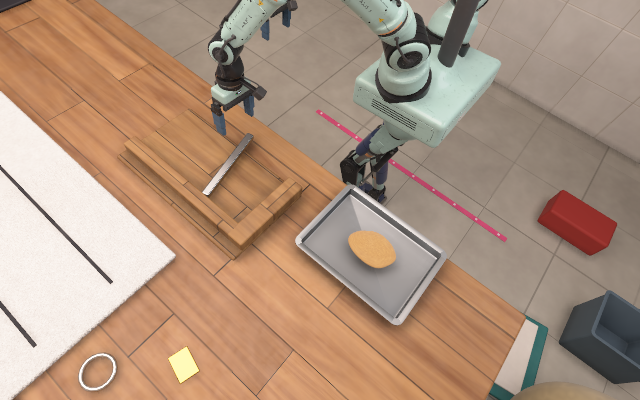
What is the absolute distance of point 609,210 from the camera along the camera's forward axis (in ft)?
6.727

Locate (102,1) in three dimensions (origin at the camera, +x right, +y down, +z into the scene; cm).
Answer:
(-147.3, -134.4, 253.0)

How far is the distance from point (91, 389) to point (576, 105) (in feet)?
8.845

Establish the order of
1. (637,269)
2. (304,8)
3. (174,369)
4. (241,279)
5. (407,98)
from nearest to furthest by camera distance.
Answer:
(174,369)
(241,279)
(407,98)
(637,269)
(304,8)

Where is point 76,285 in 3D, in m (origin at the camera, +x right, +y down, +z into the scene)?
(-0.552, 0.194, 0.847)

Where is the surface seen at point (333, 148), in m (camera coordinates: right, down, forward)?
(0.075, -0.287, 2.082)

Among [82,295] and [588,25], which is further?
[588,25]

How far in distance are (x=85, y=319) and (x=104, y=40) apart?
0.958 meters

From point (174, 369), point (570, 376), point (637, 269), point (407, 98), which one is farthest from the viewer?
point (637, 269)

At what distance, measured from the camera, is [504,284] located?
1.767 m

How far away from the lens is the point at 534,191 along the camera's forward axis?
6.779 feet

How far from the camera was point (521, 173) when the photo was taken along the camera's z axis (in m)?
2.123

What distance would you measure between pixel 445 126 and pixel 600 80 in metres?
1.725

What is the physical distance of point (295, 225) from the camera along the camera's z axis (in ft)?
3.256

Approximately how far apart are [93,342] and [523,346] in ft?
5.257

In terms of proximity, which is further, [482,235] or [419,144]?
[419,144]

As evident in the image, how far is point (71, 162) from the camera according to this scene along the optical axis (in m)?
1.008

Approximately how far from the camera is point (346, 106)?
7.399 ft

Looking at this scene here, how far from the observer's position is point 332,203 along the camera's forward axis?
100.3 centimetres

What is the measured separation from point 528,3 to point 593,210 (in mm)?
1186

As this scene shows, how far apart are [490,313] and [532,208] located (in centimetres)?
132.3

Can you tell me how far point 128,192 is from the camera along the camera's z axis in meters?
0.994
